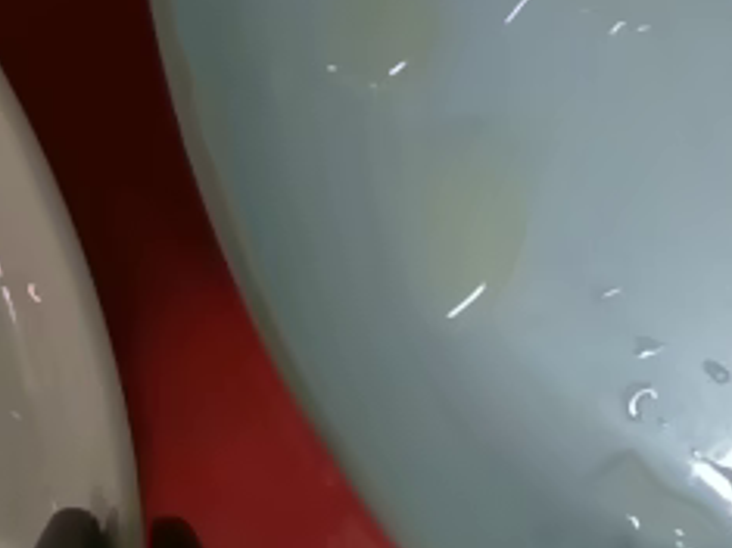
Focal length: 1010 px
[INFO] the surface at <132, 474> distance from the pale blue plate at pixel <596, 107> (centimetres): 5.7
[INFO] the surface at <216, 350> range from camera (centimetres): 10.1
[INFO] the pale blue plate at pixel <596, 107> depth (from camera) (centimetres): 9.1
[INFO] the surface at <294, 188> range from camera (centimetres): 9.1
